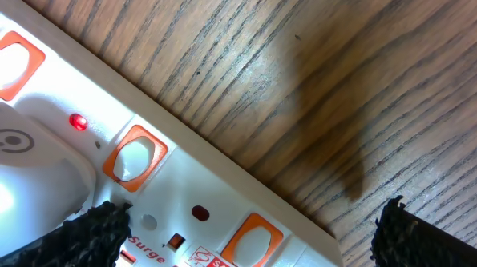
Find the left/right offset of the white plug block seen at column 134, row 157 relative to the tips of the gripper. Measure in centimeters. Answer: left by 4.4 cm
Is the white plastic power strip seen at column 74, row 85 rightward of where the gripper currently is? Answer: no
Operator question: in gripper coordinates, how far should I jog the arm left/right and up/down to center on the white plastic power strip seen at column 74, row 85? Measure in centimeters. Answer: left by 6.5 cm, up by 4.4 cm
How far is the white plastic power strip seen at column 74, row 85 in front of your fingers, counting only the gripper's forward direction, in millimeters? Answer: 18 mm
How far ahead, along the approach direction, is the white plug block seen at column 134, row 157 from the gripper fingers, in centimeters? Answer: 0.8 cm
